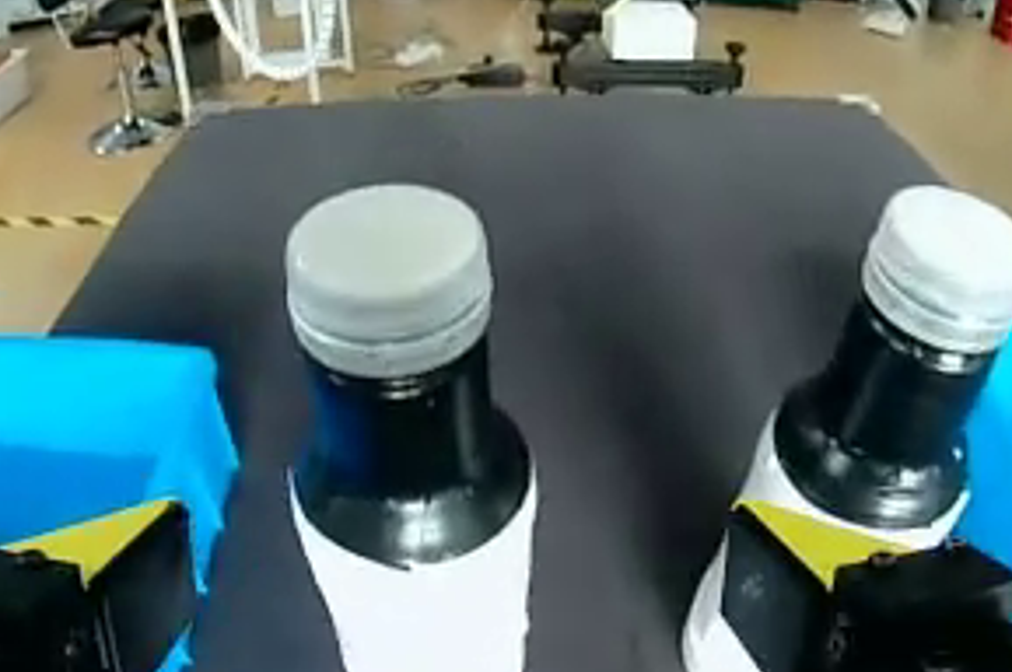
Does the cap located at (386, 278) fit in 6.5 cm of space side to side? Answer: yes
